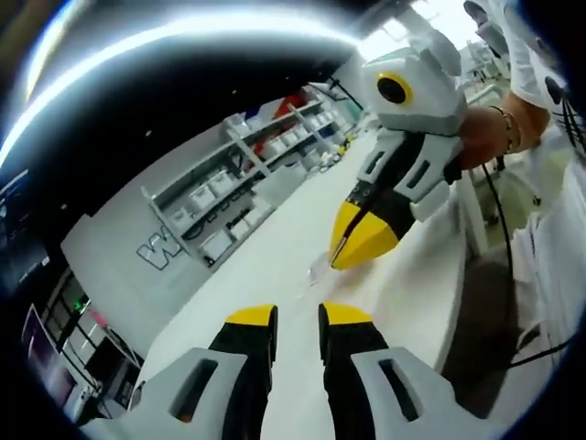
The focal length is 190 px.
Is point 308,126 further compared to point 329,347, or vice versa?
point 308,126

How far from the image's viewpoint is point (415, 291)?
11.5 cm

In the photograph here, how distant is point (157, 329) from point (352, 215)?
338.9 centimetres

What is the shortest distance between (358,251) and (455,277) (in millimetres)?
74

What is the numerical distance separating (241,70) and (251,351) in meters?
4.058

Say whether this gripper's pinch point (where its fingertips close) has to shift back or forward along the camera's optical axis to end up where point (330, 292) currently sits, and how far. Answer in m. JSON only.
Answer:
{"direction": "forward", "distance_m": 0.069}

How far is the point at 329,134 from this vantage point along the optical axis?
4.951 metres

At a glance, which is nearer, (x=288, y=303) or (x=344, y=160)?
(x=288, y=303)

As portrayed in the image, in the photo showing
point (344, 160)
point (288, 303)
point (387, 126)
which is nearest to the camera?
point (387, 126)

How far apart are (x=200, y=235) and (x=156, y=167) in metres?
1.597

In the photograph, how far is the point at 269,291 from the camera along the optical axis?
0.310 m

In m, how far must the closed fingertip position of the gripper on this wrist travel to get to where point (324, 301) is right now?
0.079

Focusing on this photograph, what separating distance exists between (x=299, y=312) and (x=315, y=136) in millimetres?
4420

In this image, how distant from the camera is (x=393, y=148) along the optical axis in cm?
13.2

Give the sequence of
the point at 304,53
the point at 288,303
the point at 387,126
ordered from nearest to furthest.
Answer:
the point at 387,126
the point at 288,303
the point at 304,53

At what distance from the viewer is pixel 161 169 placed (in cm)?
287.7

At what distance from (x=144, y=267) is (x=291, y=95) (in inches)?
226.34

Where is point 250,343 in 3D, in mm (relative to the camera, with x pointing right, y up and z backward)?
(-19, -51, -68)

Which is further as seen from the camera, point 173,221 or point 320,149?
point 320,149

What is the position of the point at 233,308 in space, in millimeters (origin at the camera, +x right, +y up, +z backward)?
(-128, -181, -354)

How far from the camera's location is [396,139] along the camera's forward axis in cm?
13.3

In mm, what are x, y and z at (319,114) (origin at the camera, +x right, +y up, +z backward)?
(594, 2780, -4538)

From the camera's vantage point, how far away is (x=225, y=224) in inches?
130.16

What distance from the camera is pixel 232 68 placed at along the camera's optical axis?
8.311 feet

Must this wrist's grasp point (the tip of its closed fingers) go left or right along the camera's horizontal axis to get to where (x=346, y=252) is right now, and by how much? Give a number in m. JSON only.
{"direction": "right", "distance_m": 0.035}

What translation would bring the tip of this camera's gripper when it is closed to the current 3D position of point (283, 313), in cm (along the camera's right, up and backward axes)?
(-1.4, -6.6, -9.9)

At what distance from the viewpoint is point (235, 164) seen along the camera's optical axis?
12.413ft
